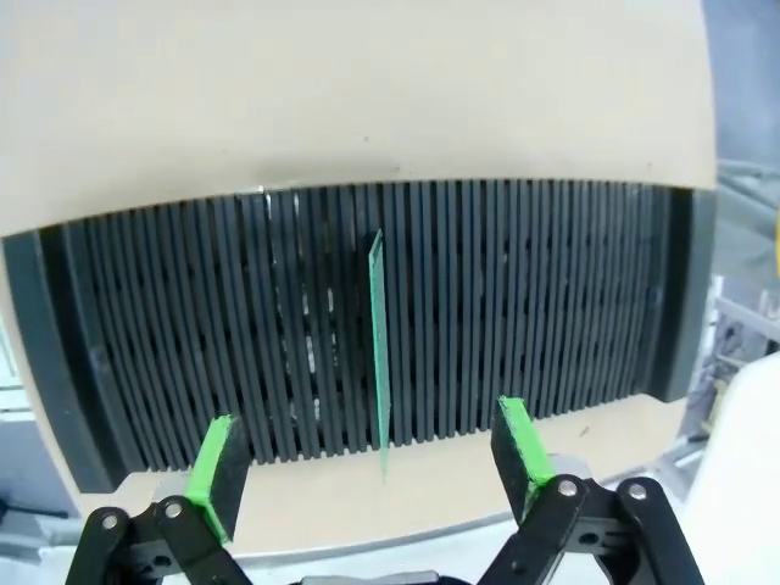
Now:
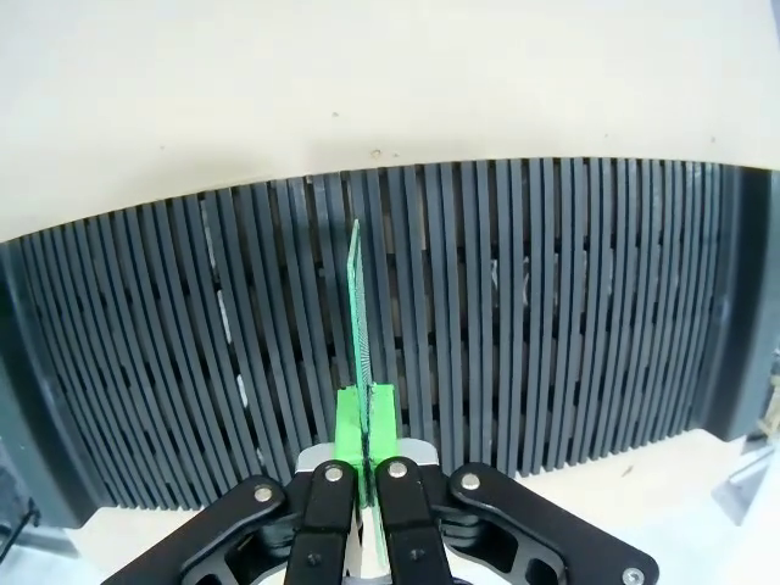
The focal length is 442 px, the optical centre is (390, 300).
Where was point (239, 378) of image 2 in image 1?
[283, 344]
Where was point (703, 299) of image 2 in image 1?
[640, 288]
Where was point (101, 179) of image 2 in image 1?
[164, 174]
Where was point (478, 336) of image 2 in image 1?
[469, 312]
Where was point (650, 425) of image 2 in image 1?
[601, 389]
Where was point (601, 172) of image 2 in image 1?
[561, 190]
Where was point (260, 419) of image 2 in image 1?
[297, 379]
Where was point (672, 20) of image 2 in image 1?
[623, 71]
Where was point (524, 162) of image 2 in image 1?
[506, 182]
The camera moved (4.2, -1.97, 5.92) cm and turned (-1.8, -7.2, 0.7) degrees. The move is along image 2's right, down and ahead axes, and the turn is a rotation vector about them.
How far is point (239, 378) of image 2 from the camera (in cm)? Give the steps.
Same point in image 1: (283, 344)
Lens distortion: small
Without the rotation = (283, 344) rotated by (1.8, 7.2, -0.7) degrees = (341, 330)
Parallax in x = 341 − 239 = 102 px
Pixels from centre = 341 − 390 = -49 px
Depth = (focal length × move right − pixels from centre × move ahead) ÷ parallax = (442 × 4.2 − (-49) × 5.92) ÷ 102 = (1856.4 − (-290.08)) ÷ 102 = 2146.48 ÷ 102 = 21.0 cm
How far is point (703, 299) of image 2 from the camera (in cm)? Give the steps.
Same point in image 1: (640, 288)
Lens distortion: too large to triangulate
Depth ≈ 21.7 cm
